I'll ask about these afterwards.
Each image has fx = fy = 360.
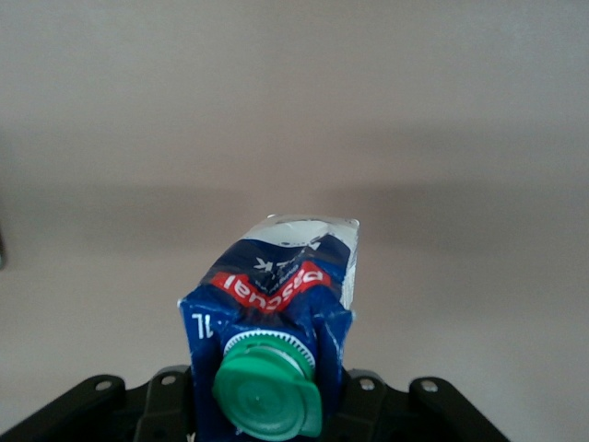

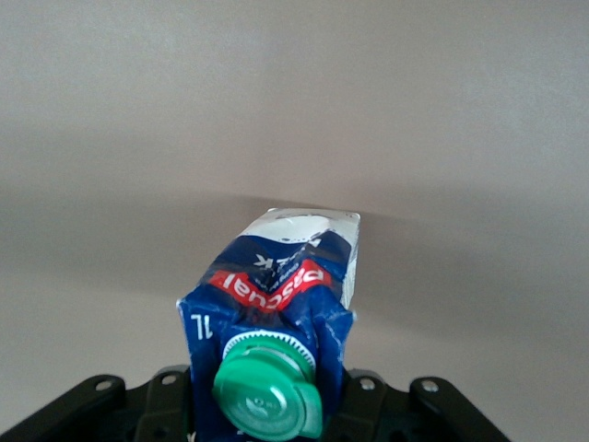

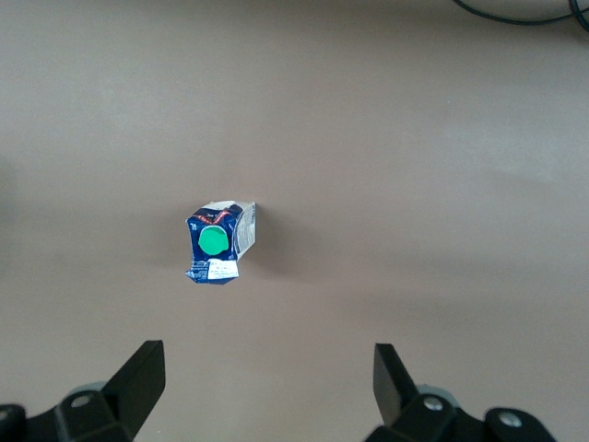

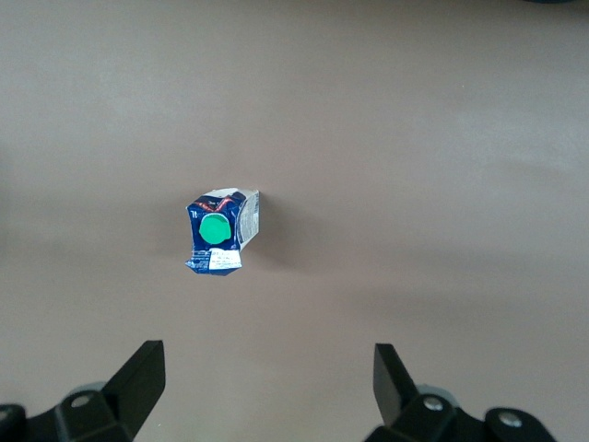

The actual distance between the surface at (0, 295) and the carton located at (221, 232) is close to 0.502m.
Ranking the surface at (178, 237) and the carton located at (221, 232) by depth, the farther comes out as the surface at (178, 237).
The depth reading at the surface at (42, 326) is 0.621m.
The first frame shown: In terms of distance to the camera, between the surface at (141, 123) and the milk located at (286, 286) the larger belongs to the surface at (141, 123).
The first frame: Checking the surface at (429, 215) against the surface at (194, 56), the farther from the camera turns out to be the surface at (429, 215).
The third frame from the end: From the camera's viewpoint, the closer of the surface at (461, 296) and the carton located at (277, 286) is the carton located at (277, 286).
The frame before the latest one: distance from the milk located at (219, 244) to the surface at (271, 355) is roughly 0.323m
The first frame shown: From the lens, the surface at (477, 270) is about 0.542m away.
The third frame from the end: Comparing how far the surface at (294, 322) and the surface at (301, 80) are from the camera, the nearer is the surface at (294, 322).
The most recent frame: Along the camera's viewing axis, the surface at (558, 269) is 0.588m out.
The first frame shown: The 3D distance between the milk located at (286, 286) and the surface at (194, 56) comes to 0.378m.
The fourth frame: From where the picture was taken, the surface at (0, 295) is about 0.612m away.
